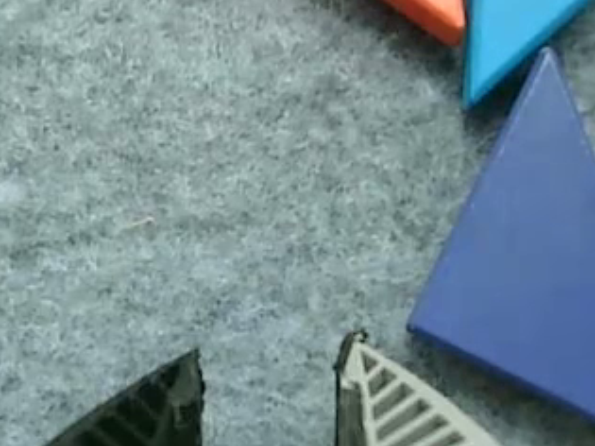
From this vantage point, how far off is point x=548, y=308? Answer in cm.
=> 12.5 centimetres
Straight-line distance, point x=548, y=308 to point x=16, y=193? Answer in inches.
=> 3.5 inches
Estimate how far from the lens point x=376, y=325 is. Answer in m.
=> 0.137 metres
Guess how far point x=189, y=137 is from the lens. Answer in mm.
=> 143 millimetres
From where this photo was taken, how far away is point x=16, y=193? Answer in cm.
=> 14.4 centimetres
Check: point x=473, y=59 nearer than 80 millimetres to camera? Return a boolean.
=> false
